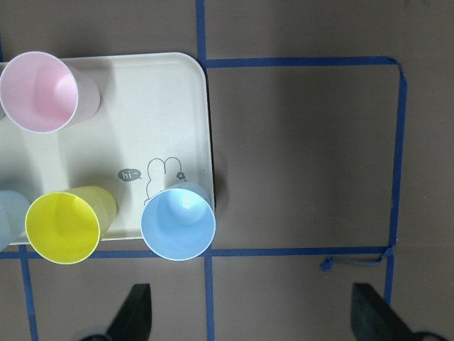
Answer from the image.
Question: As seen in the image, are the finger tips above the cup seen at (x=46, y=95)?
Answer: No.

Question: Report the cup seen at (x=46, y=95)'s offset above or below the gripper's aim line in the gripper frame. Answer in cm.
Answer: Move the gripper 11.8cm up.

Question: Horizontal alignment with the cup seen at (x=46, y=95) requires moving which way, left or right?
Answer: Pretty sure it's left.

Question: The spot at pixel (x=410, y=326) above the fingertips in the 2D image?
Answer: No.

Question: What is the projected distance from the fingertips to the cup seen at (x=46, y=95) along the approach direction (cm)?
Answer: 21.6cm or so.

